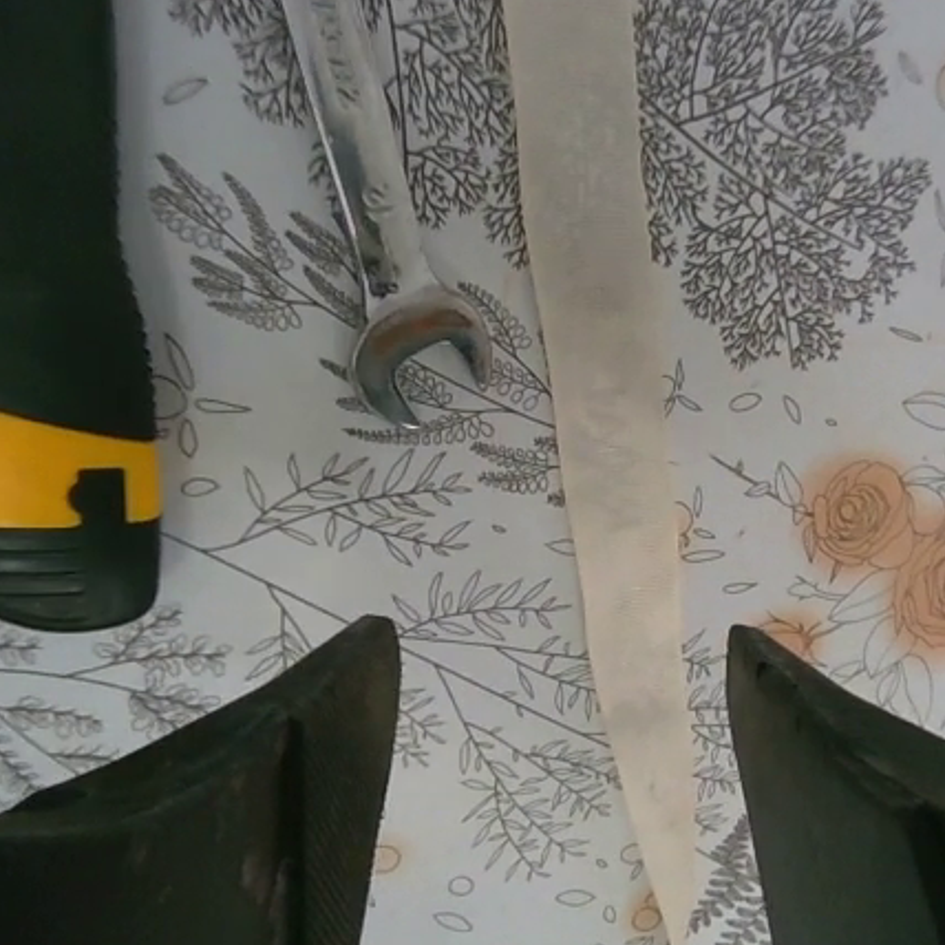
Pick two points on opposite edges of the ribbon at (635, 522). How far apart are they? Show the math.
Real size ≈ 2.5 cm
Edges: (571, 529), (677, 519)
Size in pixels = √((677 - 571)² + (529 - 519)²) = 106 px
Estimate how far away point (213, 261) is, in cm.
15.0
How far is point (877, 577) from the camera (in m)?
0.22
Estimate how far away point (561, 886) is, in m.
0.22
